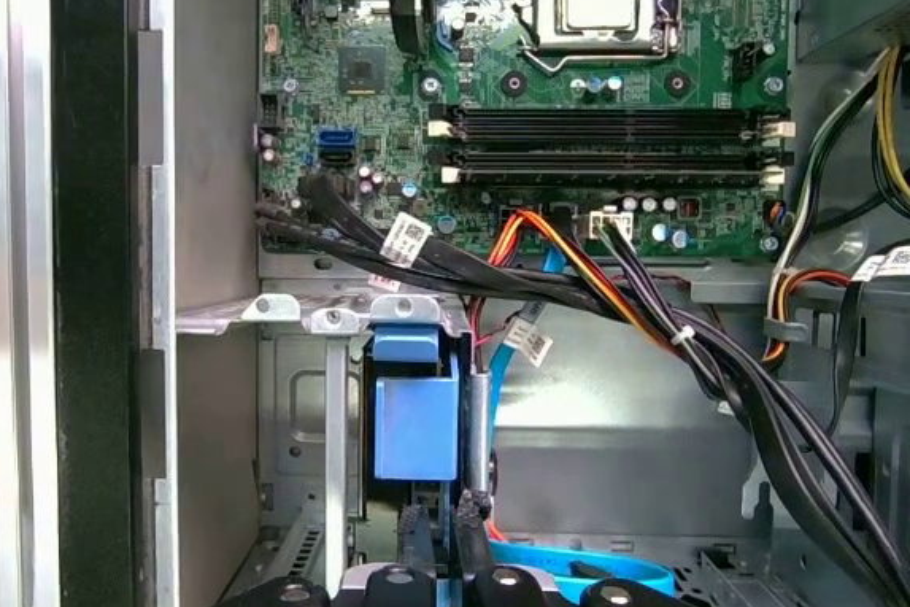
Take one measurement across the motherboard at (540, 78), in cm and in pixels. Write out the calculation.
Physical span ≈ 24.3 cm
Edge pixels: (261, 78), (786, 78)
Apparent span = 786 - 261 = 525 px
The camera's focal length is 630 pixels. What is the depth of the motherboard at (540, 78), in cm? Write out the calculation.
Depth = focal length * physical span / apparent span = 630 * 24.3 / 525 = 29.2 cm
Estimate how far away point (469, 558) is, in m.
0.129
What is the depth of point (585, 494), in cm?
31.5
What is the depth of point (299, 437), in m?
0.318
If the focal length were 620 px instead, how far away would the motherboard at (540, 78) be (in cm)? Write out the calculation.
Depth = focal length * physical span / apparent span = 620 * 24.3 / 525 = 28.7 cm
